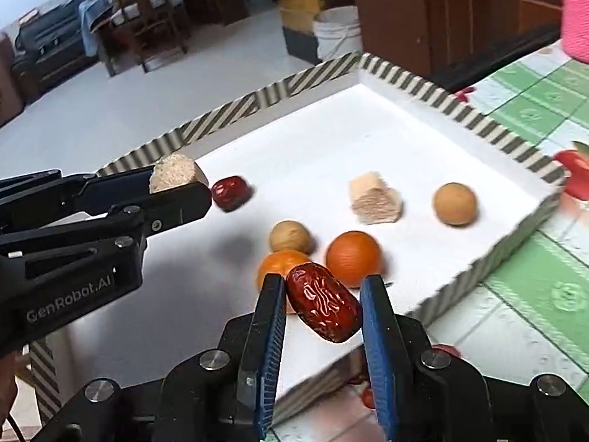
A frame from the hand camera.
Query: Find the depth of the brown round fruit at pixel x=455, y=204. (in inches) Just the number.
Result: 8.5
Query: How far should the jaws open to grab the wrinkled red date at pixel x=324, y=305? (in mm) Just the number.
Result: 17
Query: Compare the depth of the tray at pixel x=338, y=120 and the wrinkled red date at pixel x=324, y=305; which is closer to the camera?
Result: wrinkled red date
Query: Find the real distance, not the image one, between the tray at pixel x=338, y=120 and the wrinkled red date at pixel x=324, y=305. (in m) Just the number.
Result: 0.236
